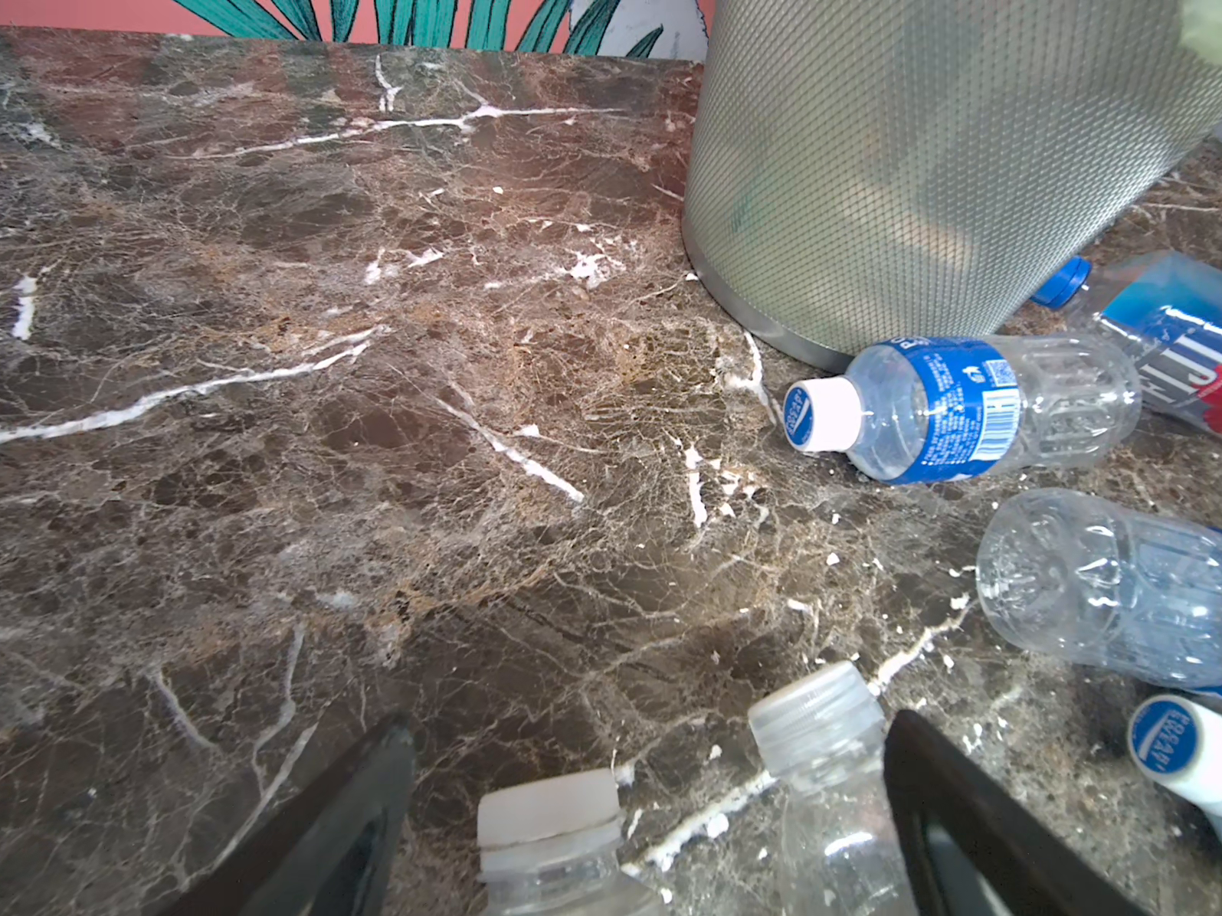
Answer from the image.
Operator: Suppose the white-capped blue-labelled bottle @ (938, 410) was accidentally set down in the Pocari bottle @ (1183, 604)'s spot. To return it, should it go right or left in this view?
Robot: left
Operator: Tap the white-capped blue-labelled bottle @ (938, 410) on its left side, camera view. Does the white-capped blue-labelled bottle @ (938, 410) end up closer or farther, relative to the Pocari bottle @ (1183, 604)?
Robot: closer
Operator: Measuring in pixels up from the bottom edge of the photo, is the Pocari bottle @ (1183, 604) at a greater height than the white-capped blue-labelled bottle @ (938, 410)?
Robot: no
